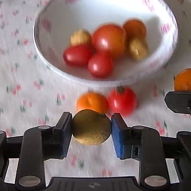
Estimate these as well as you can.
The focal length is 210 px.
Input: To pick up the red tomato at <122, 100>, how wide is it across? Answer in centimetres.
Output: Roughly 2.8 cm.
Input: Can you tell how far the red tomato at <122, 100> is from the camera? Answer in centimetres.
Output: Roughly 20.1 cm.
